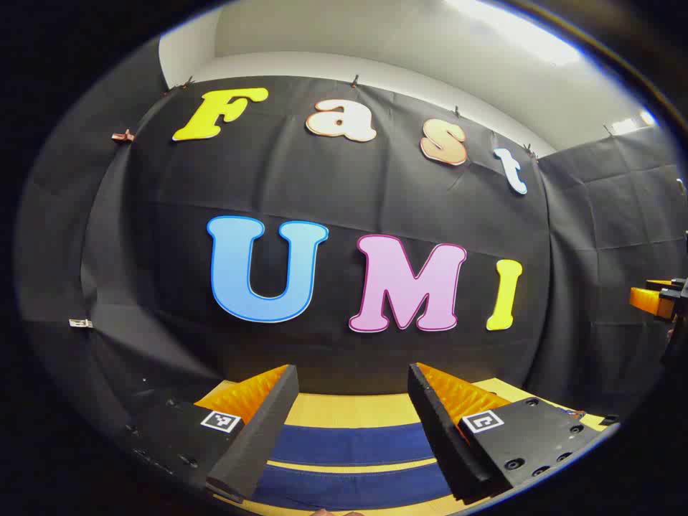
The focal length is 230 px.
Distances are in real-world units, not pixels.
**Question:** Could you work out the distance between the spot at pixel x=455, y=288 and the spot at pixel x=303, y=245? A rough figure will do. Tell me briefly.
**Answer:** approx 48 cm

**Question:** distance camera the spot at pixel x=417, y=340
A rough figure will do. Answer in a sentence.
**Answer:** The spot at pixel x=417, y=340 sits about 65 cm away.

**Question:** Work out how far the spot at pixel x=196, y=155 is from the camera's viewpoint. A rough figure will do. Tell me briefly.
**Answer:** Approximately 57 cm.

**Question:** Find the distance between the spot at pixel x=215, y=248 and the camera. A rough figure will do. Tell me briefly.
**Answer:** Estimated at 57 cm.

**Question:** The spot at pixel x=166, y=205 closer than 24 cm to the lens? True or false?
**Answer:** False.

